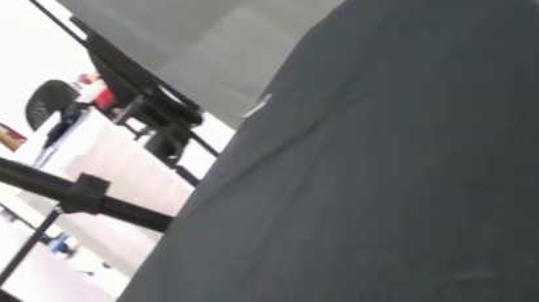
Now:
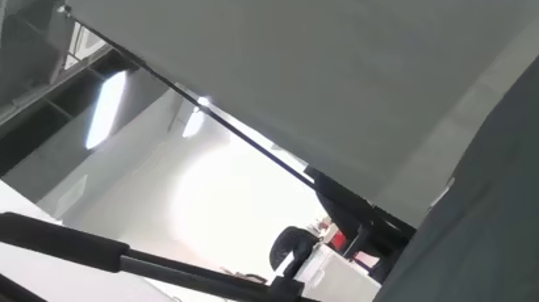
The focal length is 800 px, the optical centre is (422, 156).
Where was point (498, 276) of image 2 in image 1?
[336, 232]
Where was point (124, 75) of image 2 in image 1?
out of view
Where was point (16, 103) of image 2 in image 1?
out of view
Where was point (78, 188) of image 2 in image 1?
out of view
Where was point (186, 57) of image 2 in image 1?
out of view
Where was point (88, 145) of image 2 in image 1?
out of view
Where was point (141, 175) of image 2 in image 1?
out of view
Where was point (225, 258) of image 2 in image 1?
out of view
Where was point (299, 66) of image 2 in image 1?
out of view
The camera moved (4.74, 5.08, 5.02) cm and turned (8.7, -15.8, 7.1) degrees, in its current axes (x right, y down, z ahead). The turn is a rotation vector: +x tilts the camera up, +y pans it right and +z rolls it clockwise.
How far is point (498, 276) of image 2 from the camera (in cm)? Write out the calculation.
In image 1: (336, 232)
Lens distortion: small
Corrected for the turn = (336, 232) rotated by (-8.7, 15.8, -7.1) degrees = (577, 356)
Parallax in y = 356 − 276 = 80 px
Pixels from centre = 356 − 156 = 200 px
Depth = (focal length × move down − pixels from centre × move ahead) ÷ parallax = (800 × 5.08 − 200 × 5.02) ÷ 80 = (4064 − 1004) ÷ 80 = 3060 ÷ 80 = 38.2 cm
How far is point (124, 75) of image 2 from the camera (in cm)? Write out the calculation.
In image 1: out of view, so can't triangulate
Estimated depth ≈ 749.0 cm
